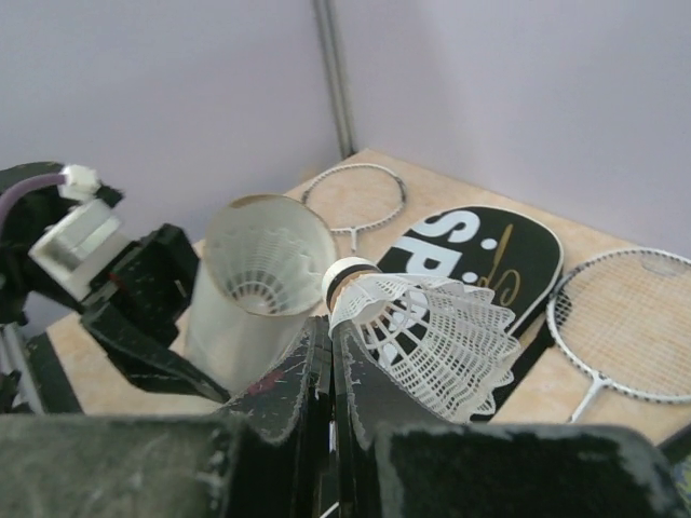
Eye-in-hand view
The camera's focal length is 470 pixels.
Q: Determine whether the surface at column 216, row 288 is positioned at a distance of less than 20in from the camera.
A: yes
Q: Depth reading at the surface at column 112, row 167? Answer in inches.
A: 30.0
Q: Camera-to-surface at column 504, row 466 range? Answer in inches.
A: 1.2
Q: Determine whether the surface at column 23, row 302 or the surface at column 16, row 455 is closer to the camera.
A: surface at column 16, row 455
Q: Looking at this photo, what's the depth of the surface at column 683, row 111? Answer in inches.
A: 21.1
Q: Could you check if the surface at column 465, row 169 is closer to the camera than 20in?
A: no
